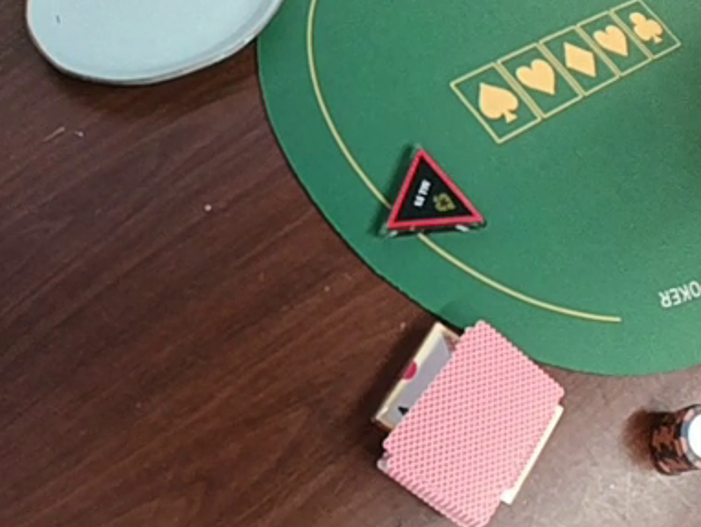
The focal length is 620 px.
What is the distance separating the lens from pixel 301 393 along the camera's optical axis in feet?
1.134

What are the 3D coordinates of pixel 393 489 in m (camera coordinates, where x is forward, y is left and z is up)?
(0.332, -0.025, -0.127)

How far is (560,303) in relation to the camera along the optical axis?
0.376 meters

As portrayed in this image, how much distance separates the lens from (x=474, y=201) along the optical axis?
39.3 centimetres

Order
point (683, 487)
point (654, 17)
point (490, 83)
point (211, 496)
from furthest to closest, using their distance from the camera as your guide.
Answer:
point (654, 17), point (490, 83), point (683, 487), point (211, 496)

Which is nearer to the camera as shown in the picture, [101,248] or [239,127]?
[101,248]

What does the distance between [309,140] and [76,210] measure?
0.158m

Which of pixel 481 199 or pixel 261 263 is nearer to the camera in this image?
pixel 261 263

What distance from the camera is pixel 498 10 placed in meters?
0.453

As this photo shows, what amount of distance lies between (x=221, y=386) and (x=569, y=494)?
21.9 centimetres

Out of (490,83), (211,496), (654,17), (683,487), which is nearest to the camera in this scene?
(211,496)

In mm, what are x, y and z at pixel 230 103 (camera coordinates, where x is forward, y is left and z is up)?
(405, 80, 109)

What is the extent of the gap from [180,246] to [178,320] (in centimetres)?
4.6

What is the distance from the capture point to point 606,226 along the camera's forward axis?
15.66 inches

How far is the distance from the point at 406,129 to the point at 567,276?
0.468 feet

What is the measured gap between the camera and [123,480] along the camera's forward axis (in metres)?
0.319

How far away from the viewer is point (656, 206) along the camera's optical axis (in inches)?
16.06

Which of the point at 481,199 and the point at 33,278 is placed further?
the point at 481,199

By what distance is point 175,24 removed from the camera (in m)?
0.417

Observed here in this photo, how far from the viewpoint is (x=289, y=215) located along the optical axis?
381 millimetres

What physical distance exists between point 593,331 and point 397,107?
19.6 centimetres

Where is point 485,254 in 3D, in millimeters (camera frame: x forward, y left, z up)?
(382, -85, 6)

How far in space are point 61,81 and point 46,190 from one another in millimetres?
89
